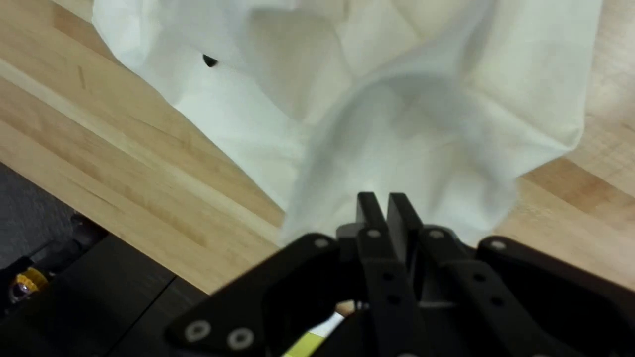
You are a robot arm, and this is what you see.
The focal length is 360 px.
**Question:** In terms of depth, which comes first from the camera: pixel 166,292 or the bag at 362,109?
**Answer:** The bag at 362,109

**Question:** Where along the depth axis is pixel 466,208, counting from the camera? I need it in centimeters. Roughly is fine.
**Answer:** 26 centimeters

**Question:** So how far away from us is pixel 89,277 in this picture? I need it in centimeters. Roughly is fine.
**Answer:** 200 centimeters

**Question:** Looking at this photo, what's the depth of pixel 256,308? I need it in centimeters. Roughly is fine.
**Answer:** 9 centimeters

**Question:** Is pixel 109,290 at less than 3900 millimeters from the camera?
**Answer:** Yes

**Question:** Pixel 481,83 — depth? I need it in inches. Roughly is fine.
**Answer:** 9 inches

